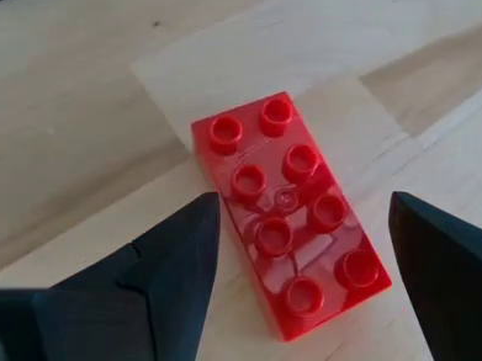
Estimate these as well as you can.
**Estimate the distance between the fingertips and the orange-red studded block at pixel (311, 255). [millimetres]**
13mm.

